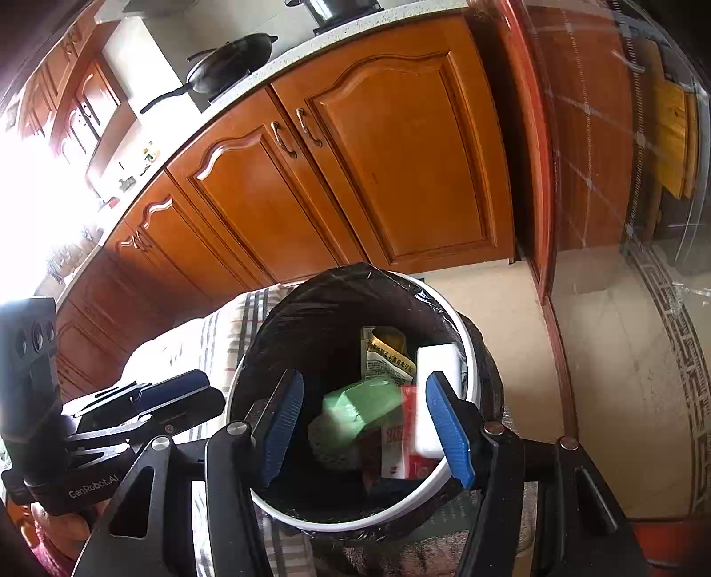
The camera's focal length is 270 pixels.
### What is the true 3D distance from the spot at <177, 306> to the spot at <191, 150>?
928 mm

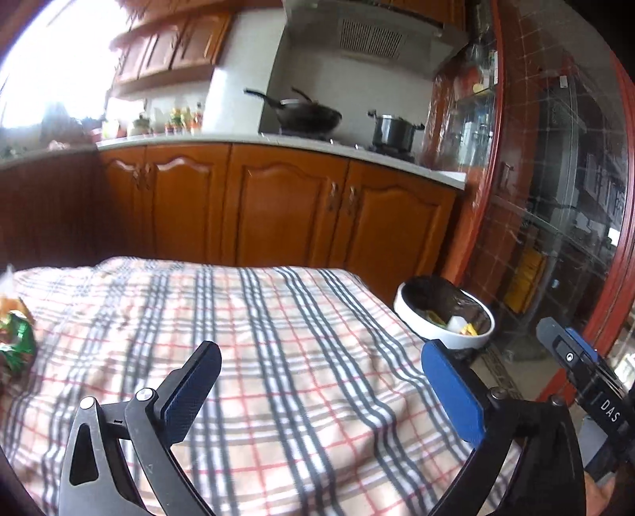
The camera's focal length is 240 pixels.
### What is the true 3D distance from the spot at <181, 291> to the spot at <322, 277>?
271 mm

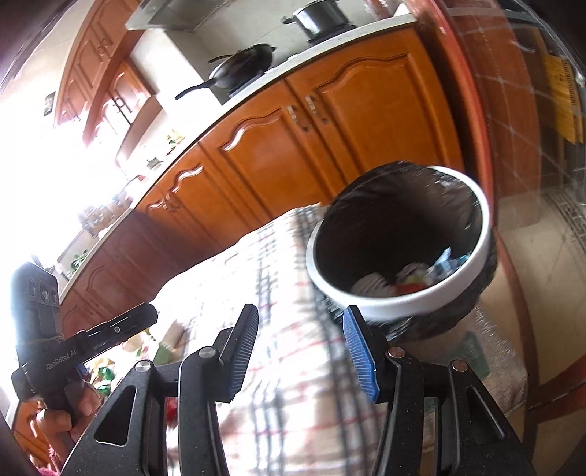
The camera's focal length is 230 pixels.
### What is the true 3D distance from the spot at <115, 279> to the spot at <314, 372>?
1463 mm

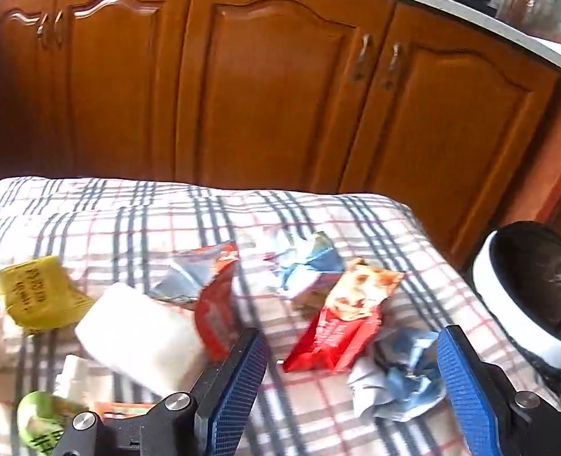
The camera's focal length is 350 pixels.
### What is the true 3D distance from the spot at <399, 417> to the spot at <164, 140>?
936 mm

